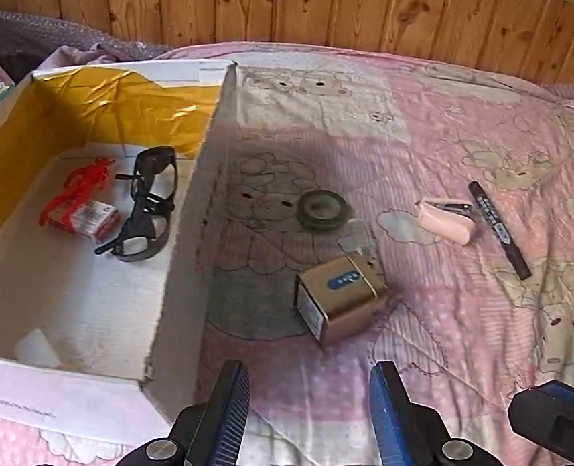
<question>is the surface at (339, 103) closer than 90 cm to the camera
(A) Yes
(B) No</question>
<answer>A</answer>
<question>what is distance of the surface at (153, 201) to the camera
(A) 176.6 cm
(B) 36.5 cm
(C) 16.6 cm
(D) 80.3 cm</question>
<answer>B</answer>
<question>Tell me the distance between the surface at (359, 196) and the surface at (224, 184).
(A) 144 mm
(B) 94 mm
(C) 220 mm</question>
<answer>A</answer>
